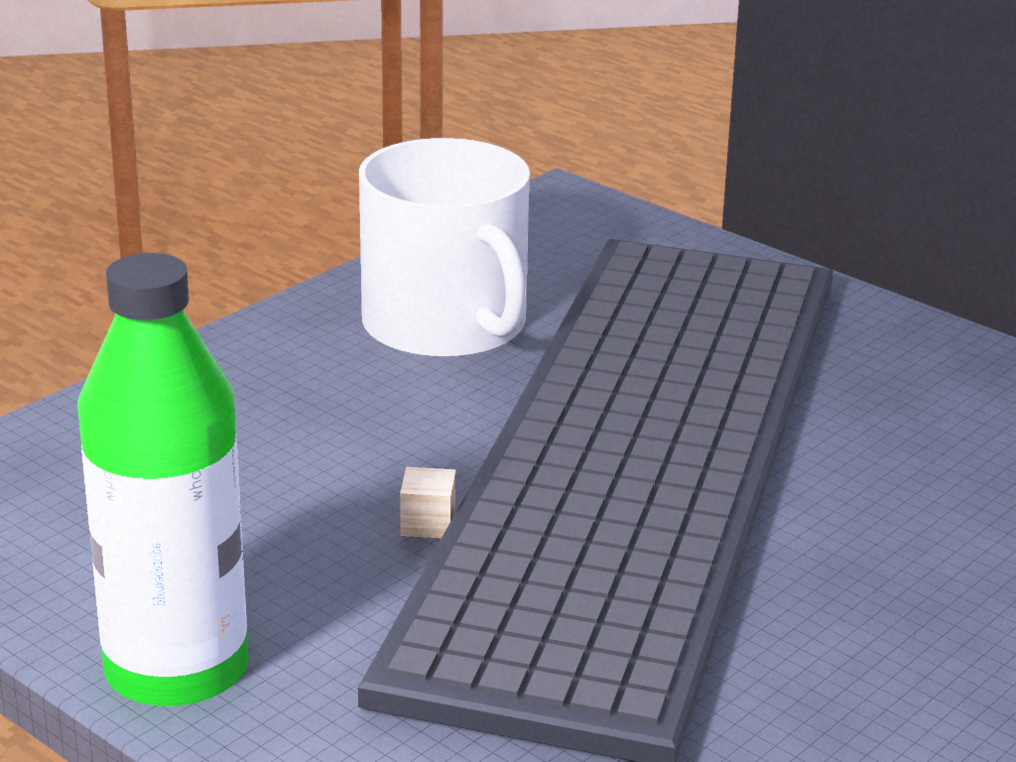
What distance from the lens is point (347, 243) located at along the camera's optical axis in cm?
290.8

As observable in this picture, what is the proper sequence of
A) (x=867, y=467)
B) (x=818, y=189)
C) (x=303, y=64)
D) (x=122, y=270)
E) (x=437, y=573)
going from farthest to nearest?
(x=303, y=64) → (x=818, y=189) → (x=867, y=467) → (x=437, y=573) → (x=122, y=270)

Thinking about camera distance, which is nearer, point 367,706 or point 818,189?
point 367,706

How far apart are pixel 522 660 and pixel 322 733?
86mm

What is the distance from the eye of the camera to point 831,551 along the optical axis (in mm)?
953

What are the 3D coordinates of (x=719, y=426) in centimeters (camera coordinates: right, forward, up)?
(10.3, 102.0, -2.2)

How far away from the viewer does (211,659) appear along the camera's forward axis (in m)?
0.844

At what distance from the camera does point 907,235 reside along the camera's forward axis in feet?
4.631

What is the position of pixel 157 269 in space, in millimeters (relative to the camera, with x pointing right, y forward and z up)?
(-131, 785, 42)

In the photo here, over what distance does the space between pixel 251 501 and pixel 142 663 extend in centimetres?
15.6

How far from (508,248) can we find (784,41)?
441 millimetres

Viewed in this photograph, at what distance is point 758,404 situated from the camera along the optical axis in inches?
40.72

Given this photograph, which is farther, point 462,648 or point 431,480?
point 431,480

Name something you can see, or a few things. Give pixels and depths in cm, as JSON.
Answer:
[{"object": "mug", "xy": [444, 251], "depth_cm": 107.7}, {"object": "bottle", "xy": [163, 495], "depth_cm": 79.8}]

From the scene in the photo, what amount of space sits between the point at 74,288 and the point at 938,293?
1616 millimetres

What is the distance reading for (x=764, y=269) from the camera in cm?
116.5

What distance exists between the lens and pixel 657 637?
86.5 centimetres

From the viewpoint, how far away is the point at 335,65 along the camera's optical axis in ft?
11.475
